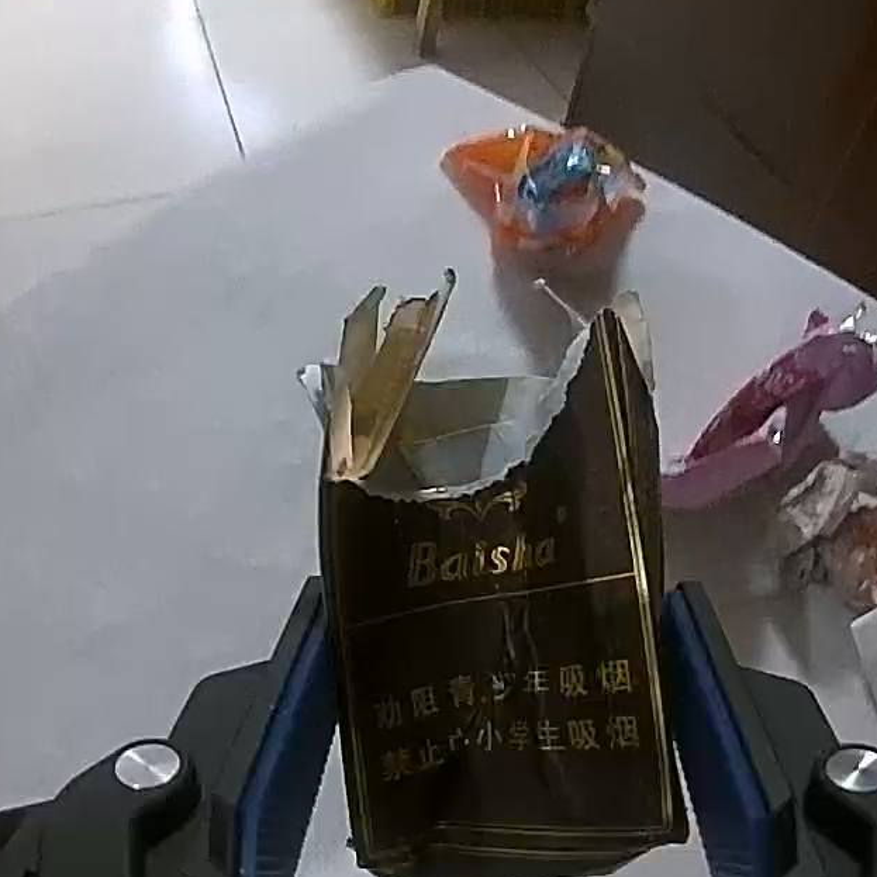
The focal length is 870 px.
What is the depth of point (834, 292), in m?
0.47
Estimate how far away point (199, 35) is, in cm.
150.9
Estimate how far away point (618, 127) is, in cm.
116.5
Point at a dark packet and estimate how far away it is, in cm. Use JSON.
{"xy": [484, 514], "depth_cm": 11.5}
